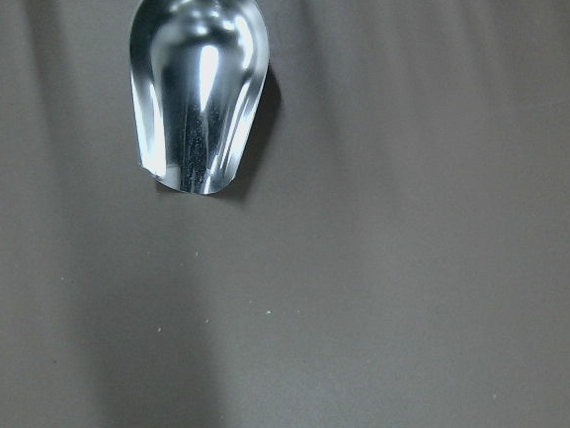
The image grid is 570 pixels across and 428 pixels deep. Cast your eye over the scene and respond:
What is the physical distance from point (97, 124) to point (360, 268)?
0.742 feet

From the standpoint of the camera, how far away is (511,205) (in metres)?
0.34

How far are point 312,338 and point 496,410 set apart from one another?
0.481 ft

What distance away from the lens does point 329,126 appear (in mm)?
348

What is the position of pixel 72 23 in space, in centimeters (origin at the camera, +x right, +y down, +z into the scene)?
(-16.3, -14.6, 35.3)

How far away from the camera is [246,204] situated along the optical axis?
344mm

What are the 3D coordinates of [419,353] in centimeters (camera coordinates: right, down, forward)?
(10.0, 10.4, 33.7)

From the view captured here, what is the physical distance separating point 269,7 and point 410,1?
0.11m

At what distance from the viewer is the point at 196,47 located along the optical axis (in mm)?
322

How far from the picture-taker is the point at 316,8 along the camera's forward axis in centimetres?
35.3

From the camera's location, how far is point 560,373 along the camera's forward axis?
1.103 feet

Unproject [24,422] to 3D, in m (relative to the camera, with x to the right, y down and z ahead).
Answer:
(-0.192, 0.154, 0.335)

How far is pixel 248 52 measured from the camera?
1.049ft

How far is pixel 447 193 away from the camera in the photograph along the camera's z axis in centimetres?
34.4

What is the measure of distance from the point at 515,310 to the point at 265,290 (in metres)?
0.19

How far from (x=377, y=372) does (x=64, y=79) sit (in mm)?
323

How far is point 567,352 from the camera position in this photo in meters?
0.34

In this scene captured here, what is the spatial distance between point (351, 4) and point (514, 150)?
0.17m
